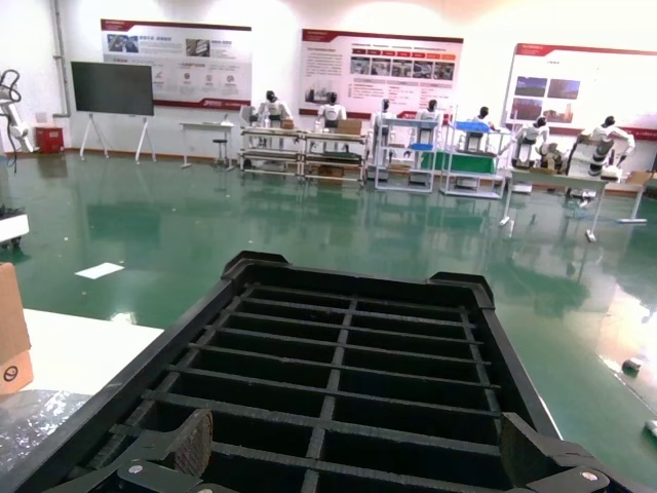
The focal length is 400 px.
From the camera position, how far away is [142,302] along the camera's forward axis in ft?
7.576

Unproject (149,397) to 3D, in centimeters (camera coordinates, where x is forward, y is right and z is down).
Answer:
(32.8, -14.9, 12.2)

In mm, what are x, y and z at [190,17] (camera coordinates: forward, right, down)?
(6344, -2233, -3682)

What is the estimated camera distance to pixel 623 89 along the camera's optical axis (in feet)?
17.961

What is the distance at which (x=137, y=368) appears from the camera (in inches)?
12.78

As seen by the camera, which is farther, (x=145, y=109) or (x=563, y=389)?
(x=145, y=109)

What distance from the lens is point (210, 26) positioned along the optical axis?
20.709 feet

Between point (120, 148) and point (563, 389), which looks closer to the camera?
point (563, 389)

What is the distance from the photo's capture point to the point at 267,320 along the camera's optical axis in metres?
0.469

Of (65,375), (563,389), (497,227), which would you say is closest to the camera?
(65,375)

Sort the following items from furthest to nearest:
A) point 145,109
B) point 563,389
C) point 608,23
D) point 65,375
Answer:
1. point 145,109
2. point 608,23
3. point 563,389
4. point 65,375

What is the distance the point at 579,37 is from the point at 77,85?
24.271 ft

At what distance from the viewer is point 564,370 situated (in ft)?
6.575

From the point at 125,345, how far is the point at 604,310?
9.853 ft

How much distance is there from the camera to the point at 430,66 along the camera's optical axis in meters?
5.865

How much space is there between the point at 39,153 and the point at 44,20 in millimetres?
2059

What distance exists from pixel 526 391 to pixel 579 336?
244.5cm

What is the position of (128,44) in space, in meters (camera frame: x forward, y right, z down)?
(6.508, -3.299, -3.344)

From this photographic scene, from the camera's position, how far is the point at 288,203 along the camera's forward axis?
4.764m

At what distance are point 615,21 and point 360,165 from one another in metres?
3.886

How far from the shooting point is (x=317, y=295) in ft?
1.766

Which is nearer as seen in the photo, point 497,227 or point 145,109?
point 497,227

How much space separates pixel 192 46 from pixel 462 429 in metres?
7.368
